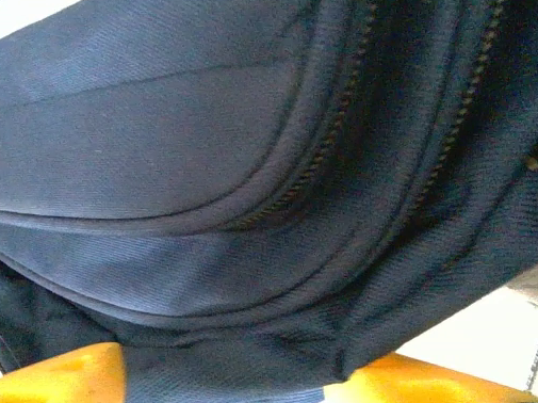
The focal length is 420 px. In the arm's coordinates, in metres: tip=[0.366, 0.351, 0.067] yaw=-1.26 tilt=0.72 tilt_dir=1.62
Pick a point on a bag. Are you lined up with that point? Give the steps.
Bag: pixel (196, 181)
Where the gripper would land if lowered straight down: (224, 359)
Error right in the image: about -0.006 m
Error up in the image: about 0.040 m
Image right, in the arm's axes = (cos(yaw), sin(yaw)) = (cos(-1.26), sin(-1.26)) = (0.306, -0.952)
Image up, in the arm's axes = (-sin(yaw), cos(yaw)) = (0.952, 0.306)
Move = error right * image right + error up * image up = -0.006 * (0.306, -0.952) + 0.040 * (0.952, 0.306) = (0.036, 0.018) m
Goal = tip + move = (0.366, 0.351) + (0.036, 0.018) = (0.402, 0.369) m
Distance to move = sqrt(0.036^2 + 0.018^2) = 0.040 m
Lined up (within 0.02 m)? 0.040 >= 0.02, so no
